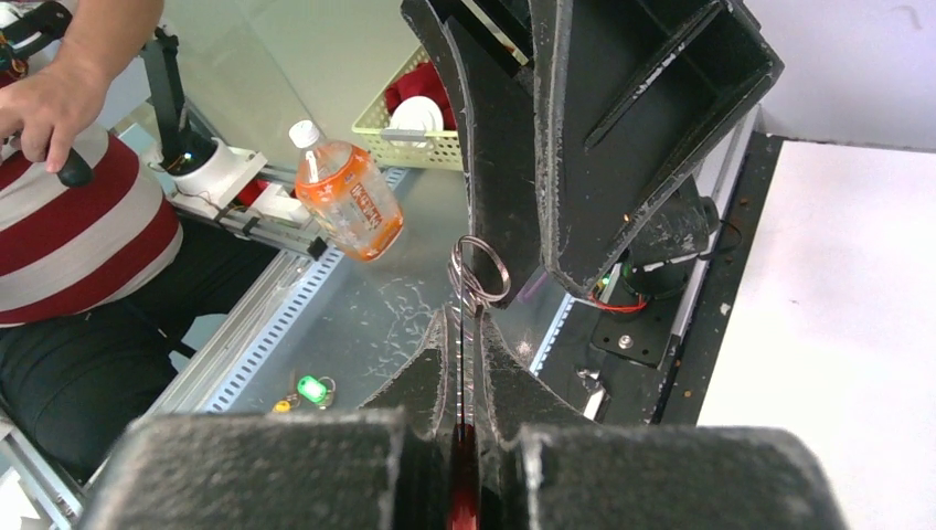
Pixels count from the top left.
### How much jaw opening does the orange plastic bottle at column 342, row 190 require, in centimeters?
9.8

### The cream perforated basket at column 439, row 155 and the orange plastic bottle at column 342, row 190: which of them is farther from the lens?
cream perforated basket

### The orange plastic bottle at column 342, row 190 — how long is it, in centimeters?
19.5

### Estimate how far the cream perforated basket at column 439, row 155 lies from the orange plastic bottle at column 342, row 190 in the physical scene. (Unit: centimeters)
19.0

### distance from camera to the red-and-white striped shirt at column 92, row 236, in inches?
28.9

